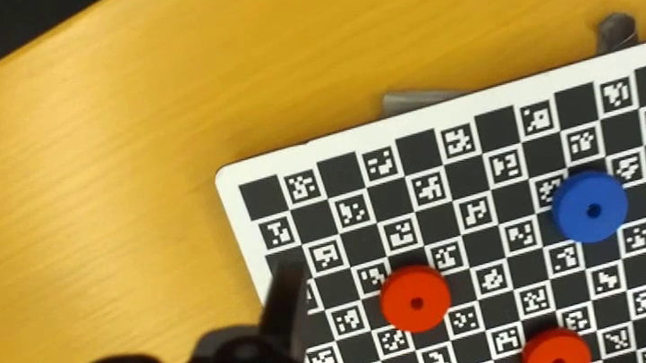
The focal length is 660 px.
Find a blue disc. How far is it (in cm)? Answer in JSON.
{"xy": [591, 203], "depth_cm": 33.3}
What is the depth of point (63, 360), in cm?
36.7
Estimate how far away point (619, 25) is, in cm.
32.3
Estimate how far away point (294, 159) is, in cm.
32.0
